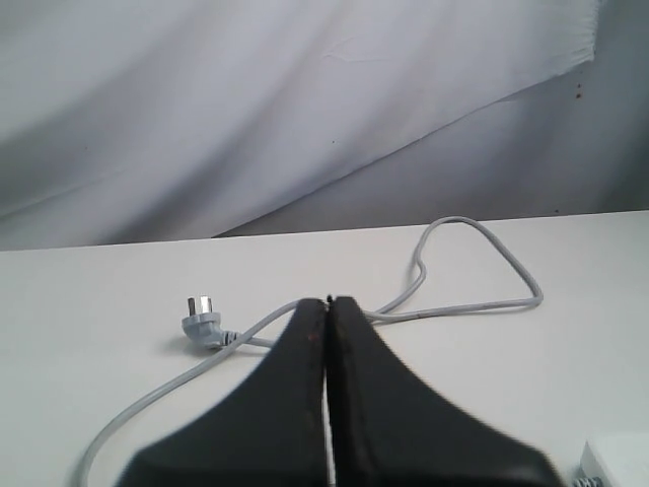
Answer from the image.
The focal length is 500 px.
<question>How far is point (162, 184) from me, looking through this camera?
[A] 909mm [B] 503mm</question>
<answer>A</answer>
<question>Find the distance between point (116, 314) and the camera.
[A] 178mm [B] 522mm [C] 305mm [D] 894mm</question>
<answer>B</answer>
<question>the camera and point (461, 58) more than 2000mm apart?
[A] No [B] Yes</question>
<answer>A</answer>
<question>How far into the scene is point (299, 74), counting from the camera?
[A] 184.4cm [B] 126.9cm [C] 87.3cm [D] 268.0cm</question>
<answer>C</answer>
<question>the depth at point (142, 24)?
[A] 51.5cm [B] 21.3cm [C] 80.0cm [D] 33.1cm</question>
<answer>C</answer>
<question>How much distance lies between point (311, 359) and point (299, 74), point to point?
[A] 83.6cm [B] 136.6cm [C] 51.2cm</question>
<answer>A</answer>
